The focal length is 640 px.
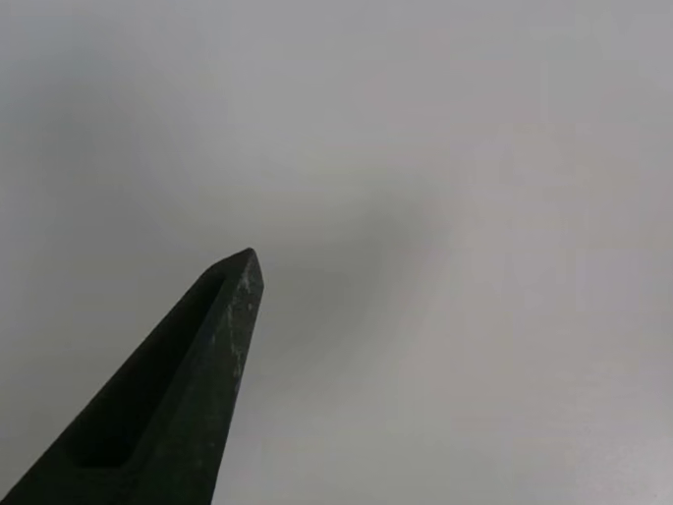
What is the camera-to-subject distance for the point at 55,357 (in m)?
0.269

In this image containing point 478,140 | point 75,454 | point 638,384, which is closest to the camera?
point 75,454

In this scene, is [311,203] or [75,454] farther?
[311,203]

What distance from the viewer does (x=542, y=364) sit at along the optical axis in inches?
9.42

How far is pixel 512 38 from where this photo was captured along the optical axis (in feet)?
0.851

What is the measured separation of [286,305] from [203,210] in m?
0.051

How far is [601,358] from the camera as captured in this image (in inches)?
9.29

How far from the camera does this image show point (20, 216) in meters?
0.280

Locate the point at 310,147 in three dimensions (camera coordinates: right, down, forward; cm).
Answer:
(-0.9, -4.2, 26.6)

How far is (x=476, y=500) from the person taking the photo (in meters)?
0.236

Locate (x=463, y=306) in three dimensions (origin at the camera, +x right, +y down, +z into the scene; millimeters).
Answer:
(51, 21, 247)

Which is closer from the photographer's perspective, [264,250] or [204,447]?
[204,447]

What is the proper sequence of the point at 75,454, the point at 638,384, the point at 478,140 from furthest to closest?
the point at 478,140, the point at 638,384, the point at 75,454

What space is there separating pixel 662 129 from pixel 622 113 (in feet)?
0.059

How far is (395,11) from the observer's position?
0.268 metres

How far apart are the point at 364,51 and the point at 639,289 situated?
0.148 meters

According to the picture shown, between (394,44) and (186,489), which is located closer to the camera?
(186,489)

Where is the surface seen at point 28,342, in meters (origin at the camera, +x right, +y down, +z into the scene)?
(-0.119, 0.036, 0.272)

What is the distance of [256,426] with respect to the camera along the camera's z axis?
0.831ft

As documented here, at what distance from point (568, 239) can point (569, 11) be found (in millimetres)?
96

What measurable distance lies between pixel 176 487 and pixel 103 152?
217 mm

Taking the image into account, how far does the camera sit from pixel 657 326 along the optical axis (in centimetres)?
23.4

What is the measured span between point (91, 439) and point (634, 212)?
221 millimetres
